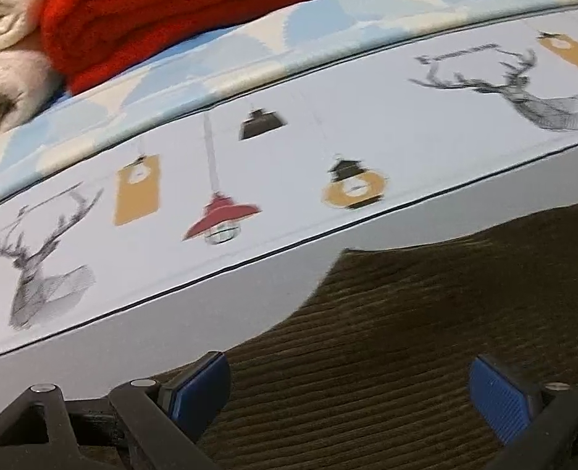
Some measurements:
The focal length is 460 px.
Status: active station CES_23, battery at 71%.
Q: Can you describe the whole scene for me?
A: A gripper with blue pads is positioned over a dark brown ribbed cloth lying on a grey and white printed surface. The print shows sketched deer with antlers and hanging lamps in yellow, red and black. At the top there is a strip of pale blue and cream patterned fabric, with a bright red textile and some cream-colored fluffy material in the upper left.
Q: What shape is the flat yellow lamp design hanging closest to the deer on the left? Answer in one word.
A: Rectangle
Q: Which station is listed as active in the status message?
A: The active station is CES_23.
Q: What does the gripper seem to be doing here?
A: It seems to be reaching toward a dark brown ribbed fabric, perhaps to pick it up or fold it.
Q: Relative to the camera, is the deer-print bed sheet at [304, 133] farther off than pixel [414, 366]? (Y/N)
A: Y
